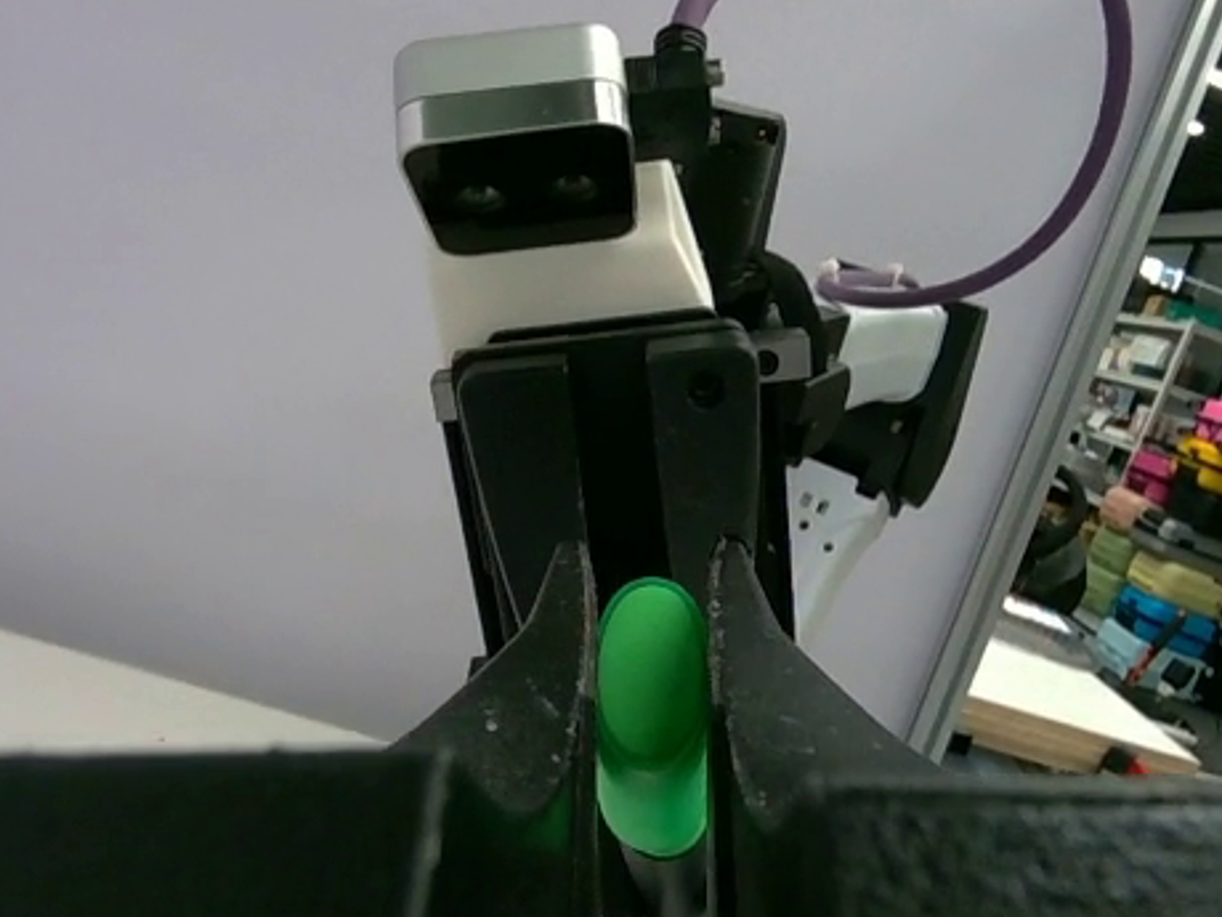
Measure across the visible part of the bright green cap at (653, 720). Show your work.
Physical size ≈ 3.3 cm
Endpoints: (653, 580), (653, 854)
Size in pixels = 854 − 580 = 274 px
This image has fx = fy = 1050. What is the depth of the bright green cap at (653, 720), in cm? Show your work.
Depth = focal length × physical size ÷ size in pixels = 1050 × 3.3 ÷ 274 = 12.6 cm
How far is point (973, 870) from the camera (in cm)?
3.2
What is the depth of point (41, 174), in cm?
78.0
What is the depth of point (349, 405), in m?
0.82
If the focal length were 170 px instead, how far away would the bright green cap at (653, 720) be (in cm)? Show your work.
Depth = focal length × physical size ÷ size in pixels = 170 × 3.3 ÷ 274 = 2.0 cm
